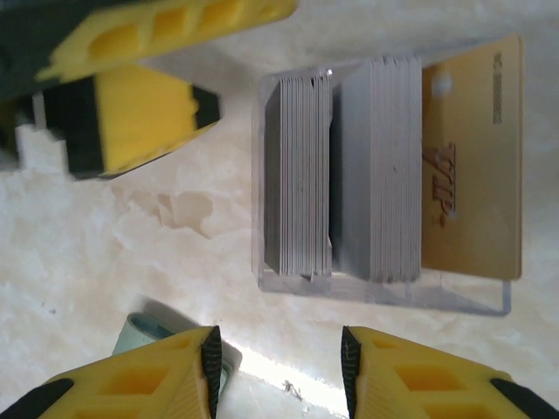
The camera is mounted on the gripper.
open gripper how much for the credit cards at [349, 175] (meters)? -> Measured across, the credit cards at [349, 175] comes to 0.036 meters.
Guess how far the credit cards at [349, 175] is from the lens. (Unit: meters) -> The credit cards at [349, 175] has a depth from the camera of 0.141 meters.
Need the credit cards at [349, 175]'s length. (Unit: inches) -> End to end, the credit cards at [349, 175] spans about 3.4 inches.
